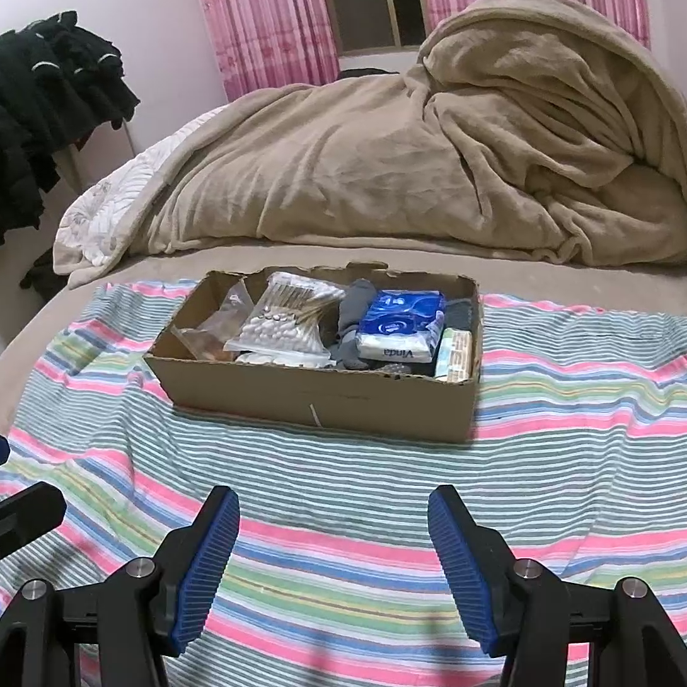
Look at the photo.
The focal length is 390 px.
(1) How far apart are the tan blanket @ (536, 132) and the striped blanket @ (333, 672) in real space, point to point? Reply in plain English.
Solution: distance from the tan blanket @ (536, 132) to the striped blanket @ (333, 672) is roughly 594 mm
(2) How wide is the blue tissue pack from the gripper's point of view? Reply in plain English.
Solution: To grasp the blue tissue pack, the gripper must open about 61 mm.
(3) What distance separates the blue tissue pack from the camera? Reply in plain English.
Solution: The depth of the blue tissue pack is 272 mm.
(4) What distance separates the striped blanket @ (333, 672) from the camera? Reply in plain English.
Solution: By my estimate, the striped blanket @ (333, 672) is 190 mm from the camera.
